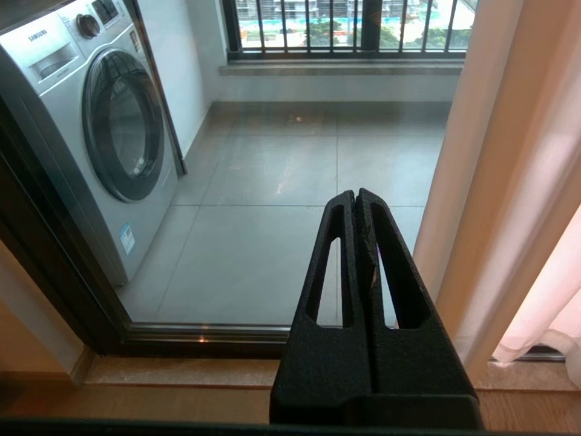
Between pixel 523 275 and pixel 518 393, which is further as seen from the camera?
pixel 518 393

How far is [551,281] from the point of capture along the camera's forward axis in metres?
0.794

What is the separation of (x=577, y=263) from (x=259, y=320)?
86.2cm

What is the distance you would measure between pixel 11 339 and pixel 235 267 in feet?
1.927

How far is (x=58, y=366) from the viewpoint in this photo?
1058 millimetres

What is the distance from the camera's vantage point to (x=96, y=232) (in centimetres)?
110.5

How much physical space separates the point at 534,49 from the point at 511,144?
4.17 inches

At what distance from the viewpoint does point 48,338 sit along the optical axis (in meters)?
1.020

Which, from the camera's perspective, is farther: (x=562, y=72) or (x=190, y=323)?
(x=190, y=323)

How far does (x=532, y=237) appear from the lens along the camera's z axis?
519mm

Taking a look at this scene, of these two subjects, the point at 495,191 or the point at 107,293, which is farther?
the point at 107,293

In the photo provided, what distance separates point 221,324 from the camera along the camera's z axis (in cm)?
117.5

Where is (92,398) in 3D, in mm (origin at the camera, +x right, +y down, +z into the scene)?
(-527, 485, 1085)

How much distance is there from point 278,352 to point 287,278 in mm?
249

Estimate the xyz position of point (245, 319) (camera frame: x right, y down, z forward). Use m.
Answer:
(-0.133, 0.310, 1.204)

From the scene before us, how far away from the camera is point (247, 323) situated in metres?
1.183

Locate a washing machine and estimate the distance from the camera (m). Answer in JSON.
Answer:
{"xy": [104, 120], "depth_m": 1.100}

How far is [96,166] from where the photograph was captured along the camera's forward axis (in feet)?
3.613
